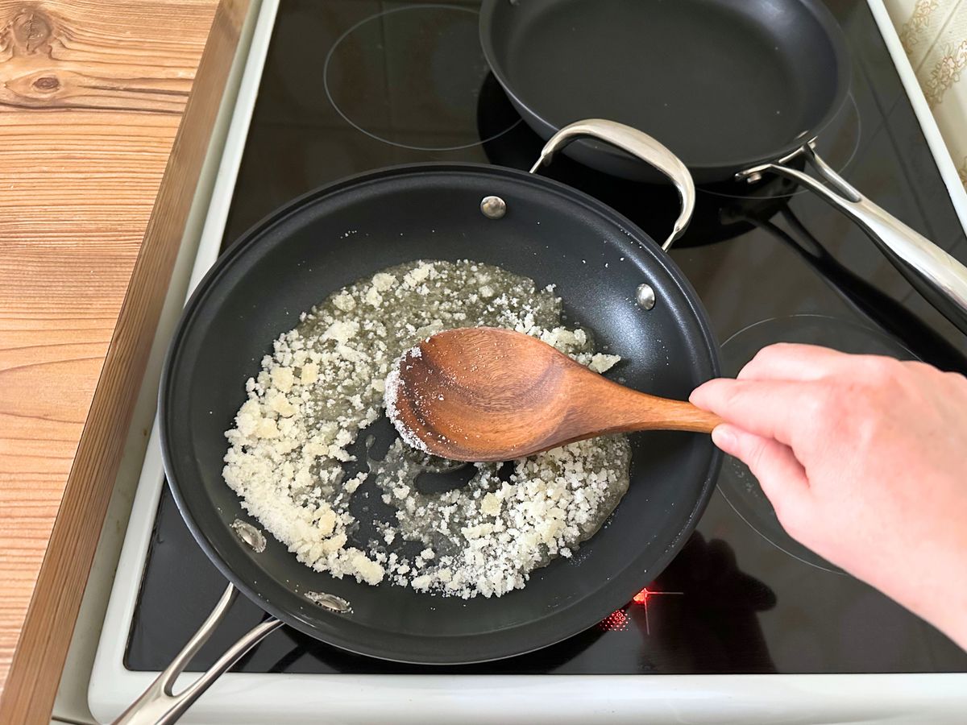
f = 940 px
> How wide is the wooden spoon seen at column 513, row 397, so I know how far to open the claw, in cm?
6.4
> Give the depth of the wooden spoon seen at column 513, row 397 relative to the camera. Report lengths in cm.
48.7
